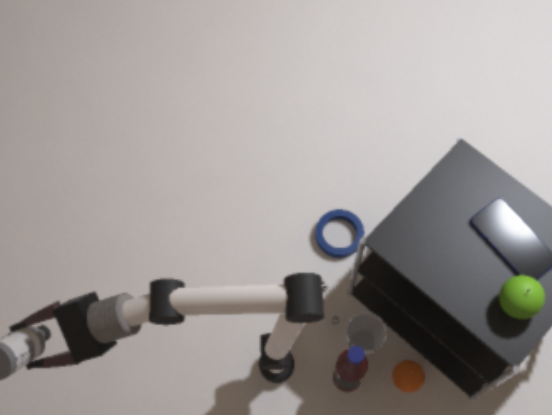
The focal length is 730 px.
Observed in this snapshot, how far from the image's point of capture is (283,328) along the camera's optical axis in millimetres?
1147

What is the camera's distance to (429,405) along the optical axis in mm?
1459

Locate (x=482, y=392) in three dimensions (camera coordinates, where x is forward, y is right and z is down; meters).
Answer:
(1.364, 0.392, 0.351)

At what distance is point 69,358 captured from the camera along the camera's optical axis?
3.950 ft

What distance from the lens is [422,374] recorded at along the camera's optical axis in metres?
1.436

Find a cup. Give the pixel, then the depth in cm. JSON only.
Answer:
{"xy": [367, 332], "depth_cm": 151.6}

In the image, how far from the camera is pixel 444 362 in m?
1.485

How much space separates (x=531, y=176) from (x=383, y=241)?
0.569 metres

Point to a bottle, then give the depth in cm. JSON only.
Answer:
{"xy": [14, 352], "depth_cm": 118.0}

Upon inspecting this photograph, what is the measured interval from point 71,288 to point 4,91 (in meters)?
0.547

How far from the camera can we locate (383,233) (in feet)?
4.176

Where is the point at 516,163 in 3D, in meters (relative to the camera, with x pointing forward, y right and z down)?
(1.673, 0.549, -0.100)

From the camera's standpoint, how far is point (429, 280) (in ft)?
4.058

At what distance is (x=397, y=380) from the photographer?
1.436 meters

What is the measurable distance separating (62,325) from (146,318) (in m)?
0.149

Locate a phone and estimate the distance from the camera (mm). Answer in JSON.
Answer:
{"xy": [514, 240], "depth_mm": 1254}
